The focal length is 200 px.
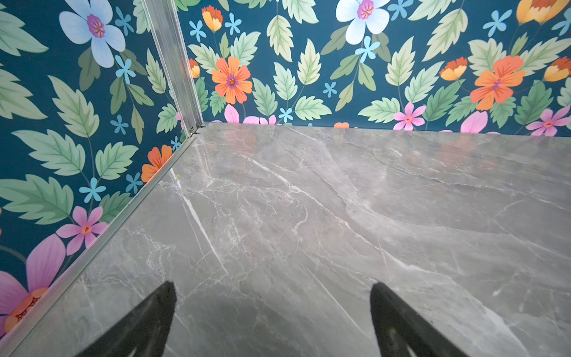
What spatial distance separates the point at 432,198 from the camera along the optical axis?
0.845 ft

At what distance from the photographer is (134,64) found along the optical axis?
338 mm

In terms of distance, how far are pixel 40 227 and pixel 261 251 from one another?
25.7cm

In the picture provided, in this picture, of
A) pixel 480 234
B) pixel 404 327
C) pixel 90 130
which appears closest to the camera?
pixel 404 327

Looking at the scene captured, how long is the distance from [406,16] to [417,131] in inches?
7.18

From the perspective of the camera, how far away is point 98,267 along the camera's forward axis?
0.205 meters

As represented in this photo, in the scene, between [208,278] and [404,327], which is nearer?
[404,327]

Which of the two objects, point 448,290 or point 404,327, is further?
point 448,290

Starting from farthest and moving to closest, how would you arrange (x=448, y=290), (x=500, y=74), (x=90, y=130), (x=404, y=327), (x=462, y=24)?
(x=500, y=74) > (x=462, y=24) > (x=90, y=130) > (x=448, y=290) > (x=404, y=327)

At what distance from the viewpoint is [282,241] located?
0.718 ft

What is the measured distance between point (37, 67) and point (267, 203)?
294 mm

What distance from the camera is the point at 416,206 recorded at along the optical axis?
9.78 inches

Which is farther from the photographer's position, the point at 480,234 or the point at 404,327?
the point at 480,234

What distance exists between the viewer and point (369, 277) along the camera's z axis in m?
0.188

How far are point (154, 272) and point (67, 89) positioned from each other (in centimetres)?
24.1

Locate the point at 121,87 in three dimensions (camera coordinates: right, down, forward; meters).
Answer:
(-0.243, -0.139, 0.318)

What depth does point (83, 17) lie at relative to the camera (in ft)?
0.853

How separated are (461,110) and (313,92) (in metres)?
0.289

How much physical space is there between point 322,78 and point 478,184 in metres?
0.294

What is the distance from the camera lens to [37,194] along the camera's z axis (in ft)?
0.741

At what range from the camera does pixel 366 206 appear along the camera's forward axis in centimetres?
25.1

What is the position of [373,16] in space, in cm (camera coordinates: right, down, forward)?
(16.6, -25.5, 33.1)

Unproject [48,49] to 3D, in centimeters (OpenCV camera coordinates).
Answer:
(-25.8, -14.1, 22.7)
